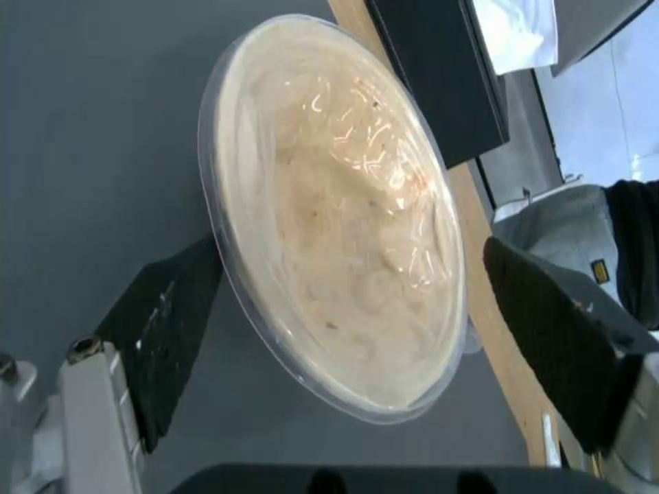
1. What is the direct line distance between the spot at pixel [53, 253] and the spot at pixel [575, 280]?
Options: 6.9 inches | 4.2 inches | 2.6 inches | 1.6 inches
6.9 inches
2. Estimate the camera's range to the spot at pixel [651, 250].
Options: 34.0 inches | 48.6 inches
34.0 inches
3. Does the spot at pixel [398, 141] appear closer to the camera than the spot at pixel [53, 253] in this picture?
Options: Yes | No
No
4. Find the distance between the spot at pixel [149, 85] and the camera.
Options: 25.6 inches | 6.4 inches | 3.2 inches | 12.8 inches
6.4 inches
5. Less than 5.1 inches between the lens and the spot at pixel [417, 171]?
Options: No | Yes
No
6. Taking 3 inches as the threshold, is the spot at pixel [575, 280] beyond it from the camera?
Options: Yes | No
Yes
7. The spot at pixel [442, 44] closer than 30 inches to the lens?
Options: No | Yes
Yes
